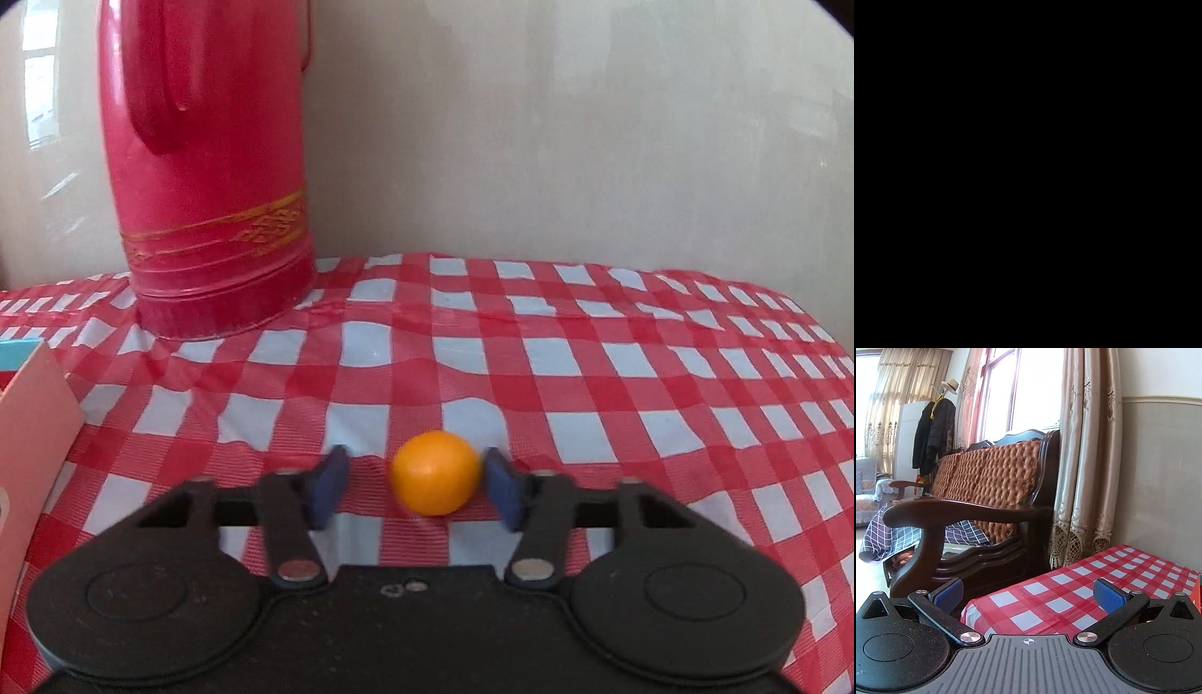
- The red checked tablecloth at [587, 375] is how far from the small orange fruit at [434, 472]? (Unit: metres) Leave out the unit.
= 0.125
- Tell me the distance from the viewpoint to the red checked tablecloth at [587, 375]. (Unit: metres) Leave out the unit.
= 0.212
- How far is the tall red thermos at [205, 175] away from the point at [282, 348]? (Unit: metres) Leave out the unit.
= 0.111
